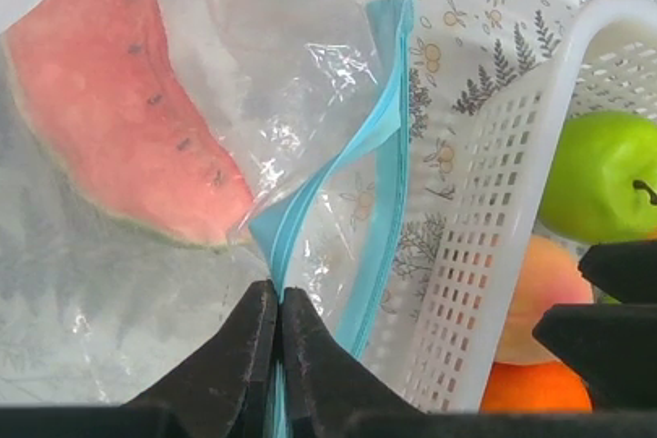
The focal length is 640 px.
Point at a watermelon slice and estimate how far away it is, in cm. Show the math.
Position in the image: (99, 96)
Edge pixels: (26, 119), (167, 58)
Apparent size = sqrt((167 - 26)^2 + (119 - 58)^2) = 154 px
Actual size ≈ 5.7 cm
Distance from the camera = focal length * actual size / apparent size = 640 * 5.7 / 154 = 23.7 cm
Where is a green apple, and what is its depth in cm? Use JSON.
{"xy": [612, 187], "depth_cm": 33.3}
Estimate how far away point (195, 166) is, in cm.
24.4
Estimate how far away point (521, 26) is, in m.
0.395
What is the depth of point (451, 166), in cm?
38.6
